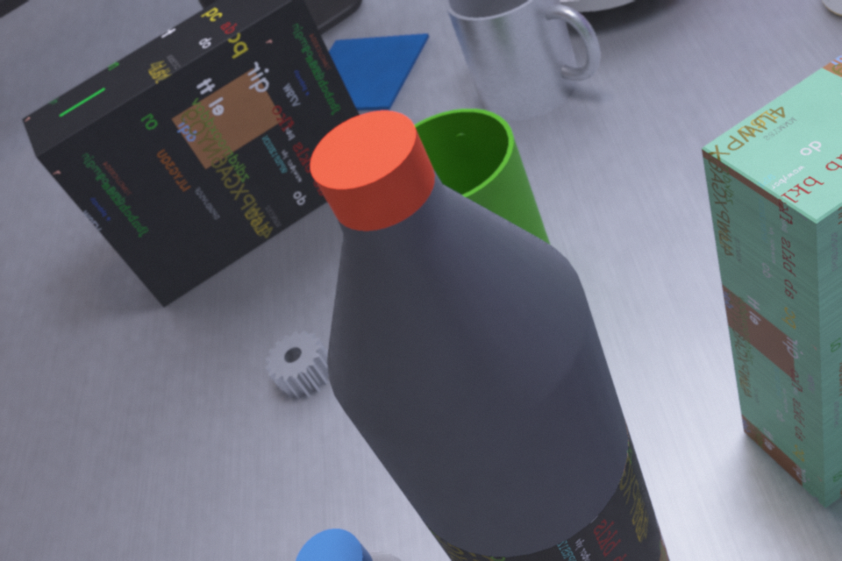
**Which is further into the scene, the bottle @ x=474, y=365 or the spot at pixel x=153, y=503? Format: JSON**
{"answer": "spot at pixel x=153, y=503"}

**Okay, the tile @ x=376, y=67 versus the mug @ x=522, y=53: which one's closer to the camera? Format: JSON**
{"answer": "mug"}

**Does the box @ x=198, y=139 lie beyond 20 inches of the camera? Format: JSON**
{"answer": true}

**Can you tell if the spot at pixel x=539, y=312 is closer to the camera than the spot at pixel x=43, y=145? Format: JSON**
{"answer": true}

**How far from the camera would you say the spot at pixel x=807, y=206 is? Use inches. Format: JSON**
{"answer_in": 12.2}

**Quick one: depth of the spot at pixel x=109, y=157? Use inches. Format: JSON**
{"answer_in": 24.9}

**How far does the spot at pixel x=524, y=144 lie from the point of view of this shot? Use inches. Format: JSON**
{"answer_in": 27.8}

